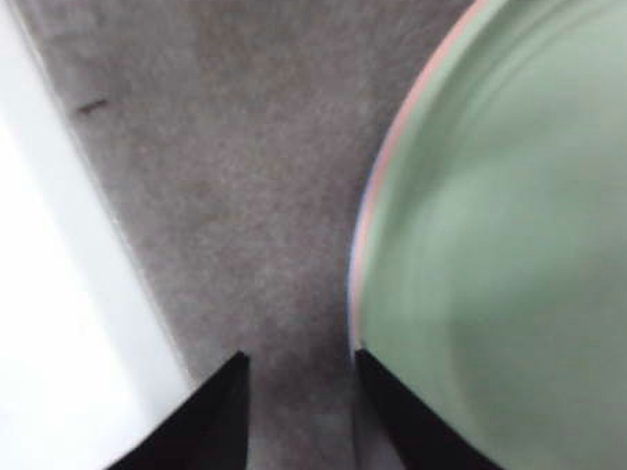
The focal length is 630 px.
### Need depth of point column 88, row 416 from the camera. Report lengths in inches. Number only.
7.1

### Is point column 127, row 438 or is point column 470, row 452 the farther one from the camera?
point column 127, row 438

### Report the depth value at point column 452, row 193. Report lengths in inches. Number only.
6.7

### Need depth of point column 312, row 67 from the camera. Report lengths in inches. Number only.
6.9

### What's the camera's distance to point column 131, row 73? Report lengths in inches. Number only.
6.7

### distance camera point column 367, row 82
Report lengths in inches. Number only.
6.9

